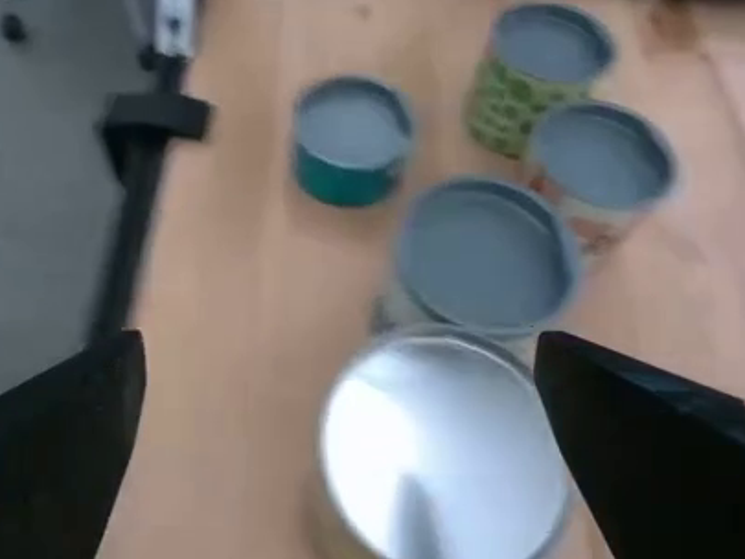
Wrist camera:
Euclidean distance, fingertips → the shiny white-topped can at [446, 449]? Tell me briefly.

From the end effector fingertips to the shiny white-topped can at [446, 449] it is 0.066 m.

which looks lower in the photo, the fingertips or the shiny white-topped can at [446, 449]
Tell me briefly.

In the photo, the shiny white-topped can at [446, 449] appears lower than the fingertips.

